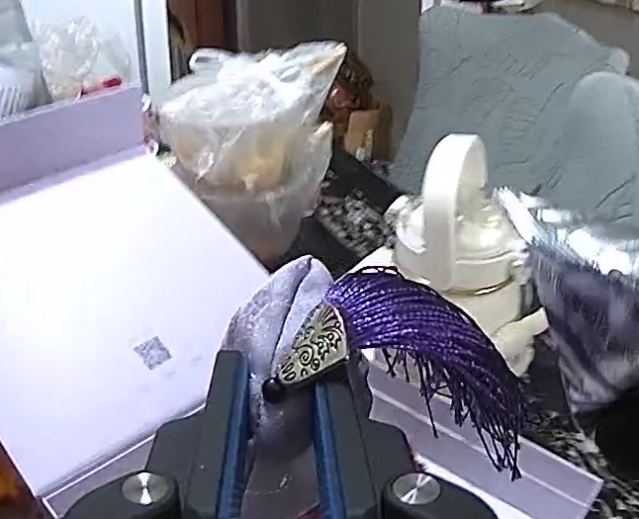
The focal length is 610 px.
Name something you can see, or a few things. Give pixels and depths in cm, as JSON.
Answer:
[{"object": "grey sachet", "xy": [276, 336], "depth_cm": 12.2}, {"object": "open lilac box", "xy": [77, 298], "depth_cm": 37.4}, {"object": "foil pouch", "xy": [620, 305], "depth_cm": 12.2}]

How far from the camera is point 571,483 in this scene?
0.315m

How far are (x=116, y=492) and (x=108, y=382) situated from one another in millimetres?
290

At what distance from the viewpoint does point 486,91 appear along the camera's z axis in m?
0.941

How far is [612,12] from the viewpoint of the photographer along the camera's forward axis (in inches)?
80.49

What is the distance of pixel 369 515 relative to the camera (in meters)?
0.076

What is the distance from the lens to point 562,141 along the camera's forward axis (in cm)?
62.5

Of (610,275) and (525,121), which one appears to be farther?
(525,121)

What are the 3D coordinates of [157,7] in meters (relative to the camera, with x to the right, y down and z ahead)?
(-0.278, -0.438, 0.965)

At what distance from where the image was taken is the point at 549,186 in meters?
0.649

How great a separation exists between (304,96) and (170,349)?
0.899 feet

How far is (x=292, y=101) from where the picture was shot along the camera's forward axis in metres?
0.523

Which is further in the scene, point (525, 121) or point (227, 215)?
point (525, 121)

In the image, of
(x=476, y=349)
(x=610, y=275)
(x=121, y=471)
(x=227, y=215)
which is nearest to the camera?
(x=610, y=275)

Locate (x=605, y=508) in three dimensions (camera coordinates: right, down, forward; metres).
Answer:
(0.191, 0.167, 0.348)

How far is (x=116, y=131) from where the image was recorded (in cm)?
46.4

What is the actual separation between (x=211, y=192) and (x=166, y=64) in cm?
59.9

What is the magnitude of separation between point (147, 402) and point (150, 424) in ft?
0.047
